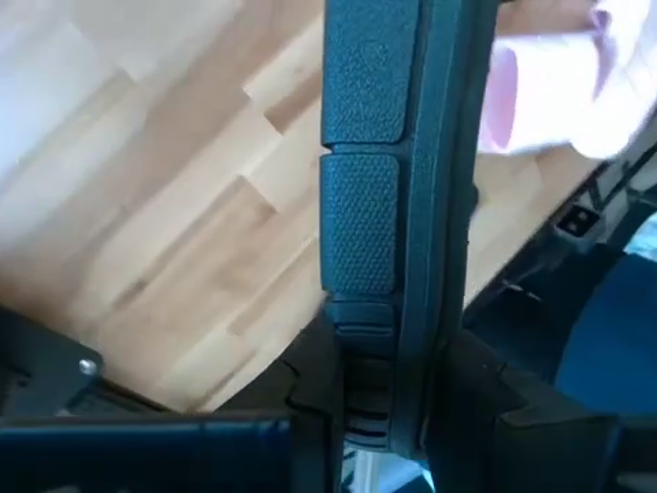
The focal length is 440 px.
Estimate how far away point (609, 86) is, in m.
0.421
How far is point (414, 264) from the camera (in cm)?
7.9
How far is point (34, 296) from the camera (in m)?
0.283
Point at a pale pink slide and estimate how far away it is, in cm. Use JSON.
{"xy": [576, 82], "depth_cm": 38.0}
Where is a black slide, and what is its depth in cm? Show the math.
Pixel: (405, 67)
Edges: (320, 222), (467, 229)
Size in pixels = √((467 − 320)² + (229 − 222)²) = 147 px
Actual size ≈ 2.6 cm
Distance = focal length × actual size ÷ size in pixels = 440 × 2.6 ÷ 147 = 7.8 cm
